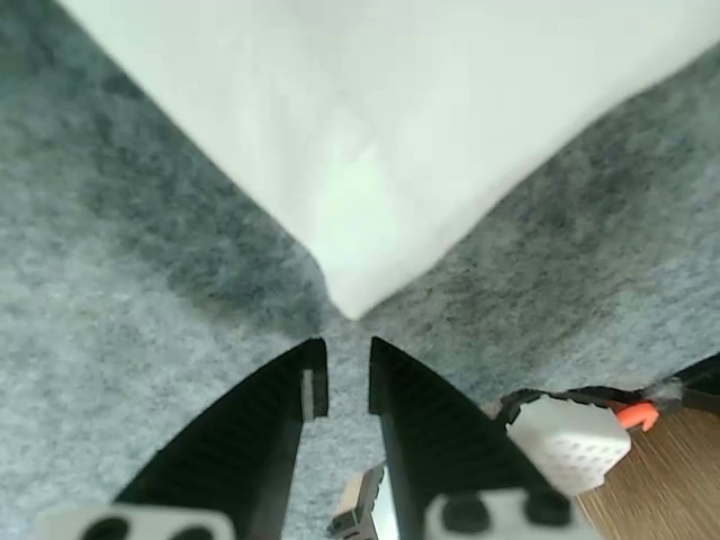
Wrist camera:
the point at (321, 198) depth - 9 centimeters.
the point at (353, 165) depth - 9 centimeters.
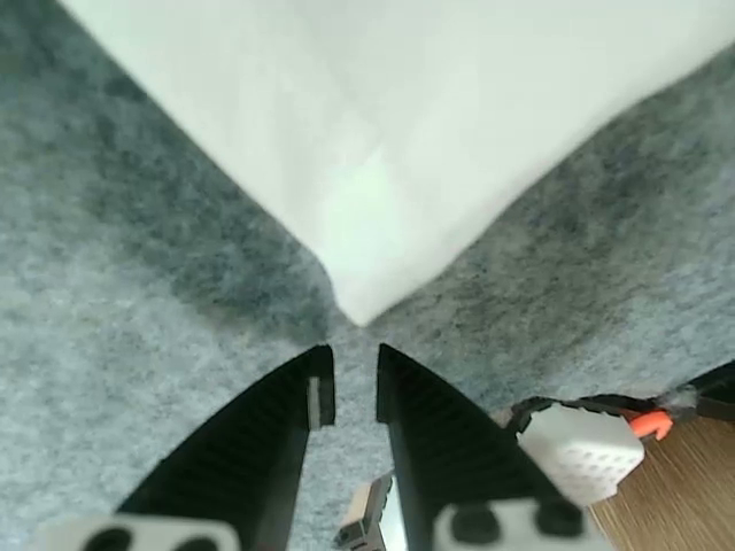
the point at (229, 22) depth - 7 centimeters.
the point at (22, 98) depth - 7 centimeters.
